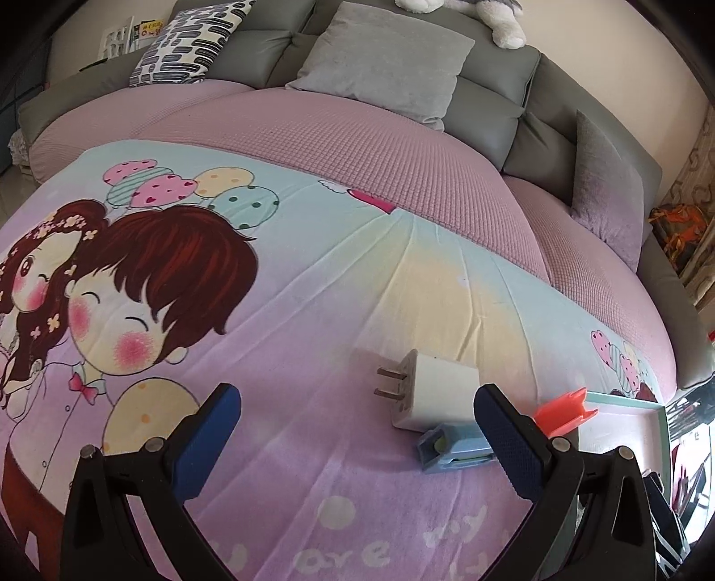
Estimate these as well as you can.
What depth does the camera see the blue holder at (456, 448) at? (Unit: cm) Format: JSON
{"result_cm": 10.3}
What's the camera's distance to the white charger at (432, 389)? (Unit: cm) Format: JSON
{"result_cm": 12.9}
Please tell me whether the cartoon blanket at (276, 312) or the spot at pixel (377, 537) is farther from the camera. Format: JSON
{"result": "cartoon blanket at (276, 312)"}
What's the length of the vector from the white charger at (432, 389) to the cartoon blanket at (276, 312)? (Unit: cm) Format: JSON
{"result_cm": 9.5}
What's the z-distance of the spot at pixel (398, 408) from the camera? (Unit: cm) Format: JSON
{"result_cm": 13.4}
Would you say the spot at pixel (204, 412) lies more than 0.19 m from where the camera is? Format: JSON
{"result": false}
